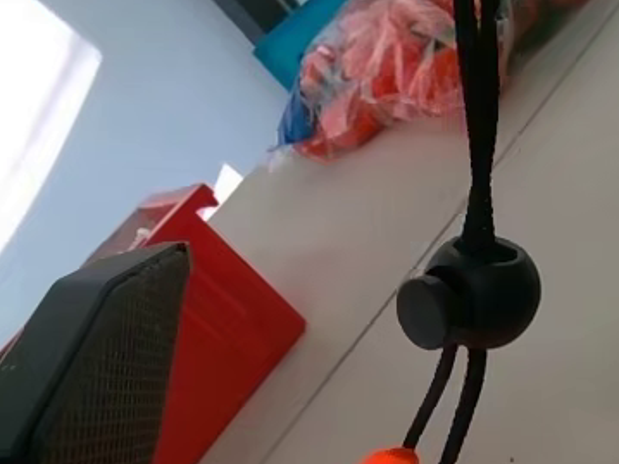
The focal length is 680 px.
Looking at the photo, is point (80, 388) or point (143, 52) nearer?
point (80, 388)

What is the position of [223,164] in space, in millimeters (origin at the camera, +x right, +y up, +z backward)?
(-116, 92, -942)

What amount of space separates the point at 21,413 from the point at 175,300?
3.6 centimetres

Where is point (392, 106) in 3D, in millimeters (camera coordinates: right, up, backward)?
(47, 71, -382)

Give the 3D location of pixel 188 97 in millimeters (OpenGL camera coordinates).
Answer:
(-159, 180, -917)

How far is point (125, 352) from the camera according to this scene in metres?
0.077

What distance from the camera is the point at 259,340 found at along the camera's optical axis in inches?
11.95

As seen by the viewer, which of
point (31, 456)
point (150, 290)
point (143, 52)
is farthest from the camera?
point (143, 52)

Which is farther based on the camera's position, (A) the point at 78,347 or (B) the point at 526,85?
(B) the point at 526,85

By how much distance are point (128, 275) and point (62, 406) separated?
21 millimetres

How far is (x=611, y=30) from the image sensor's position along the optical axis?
29.9cm

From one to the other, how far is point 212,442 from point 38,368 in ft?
0.804

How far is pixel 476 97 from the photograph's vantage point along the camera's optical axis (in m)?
0.106

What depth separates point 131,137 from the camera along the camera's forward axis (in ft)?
2.898

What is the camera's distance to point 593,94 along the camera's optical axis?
0.268 m

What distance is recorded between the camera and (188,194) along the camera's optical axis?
0.290m

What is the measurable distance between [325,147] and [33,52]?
1.666 ft

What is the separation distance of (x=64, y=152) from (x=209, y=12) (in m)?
0.269

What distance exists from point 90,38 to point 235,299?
653 mm

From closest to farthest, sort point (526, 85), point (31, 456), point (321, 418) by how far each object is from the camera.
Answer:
1. point (31, 456)
2. point (321, 418)
3. point (526, 85)

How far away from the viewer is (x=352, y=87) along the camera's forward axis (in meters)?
0.424

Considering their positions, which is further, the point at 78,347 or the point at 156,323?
the point at 156,323

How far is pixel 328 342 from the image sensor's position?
0.932ft
